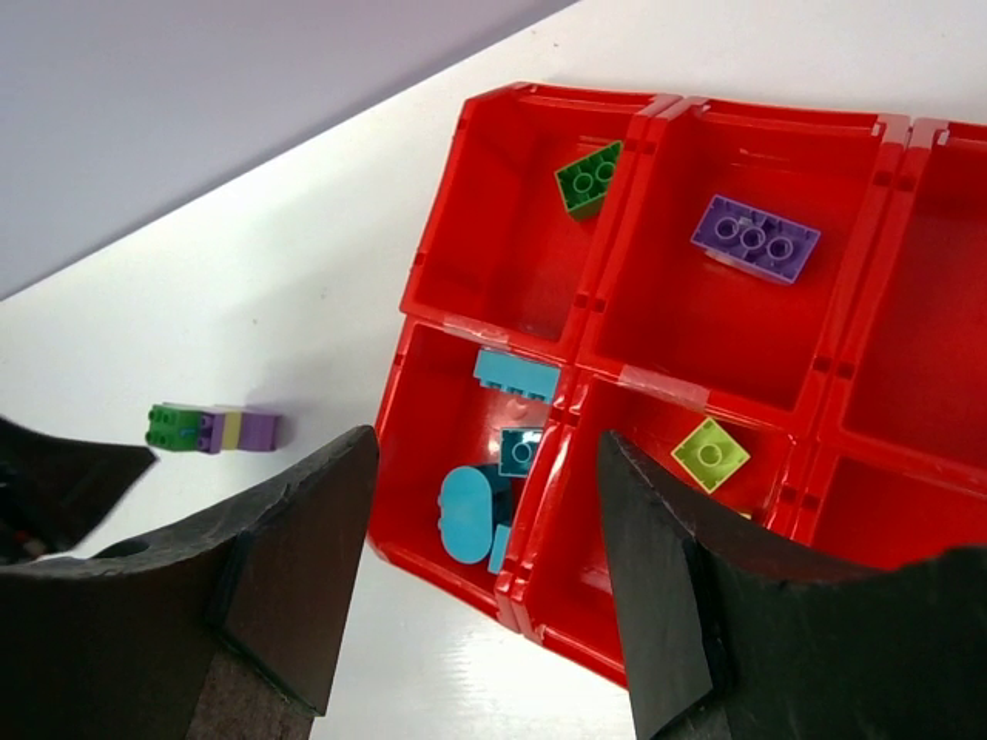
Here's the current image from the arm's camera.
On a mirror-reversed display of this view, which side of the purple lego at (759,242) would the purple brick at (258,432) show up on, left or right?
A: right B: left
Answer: A: right
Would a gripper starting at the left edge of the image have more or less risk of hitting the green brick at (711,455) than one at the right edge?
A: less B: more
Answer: A: less
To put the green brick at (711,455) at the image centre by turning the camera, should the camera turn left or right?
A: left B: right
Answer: B: right
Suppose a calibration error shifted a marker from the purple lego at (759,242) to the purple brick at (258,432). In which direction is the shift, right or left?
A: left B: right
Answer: A: left
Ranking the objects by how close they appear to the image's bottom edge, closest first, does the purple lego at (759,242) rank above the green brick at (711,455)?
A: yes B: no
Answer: B: no
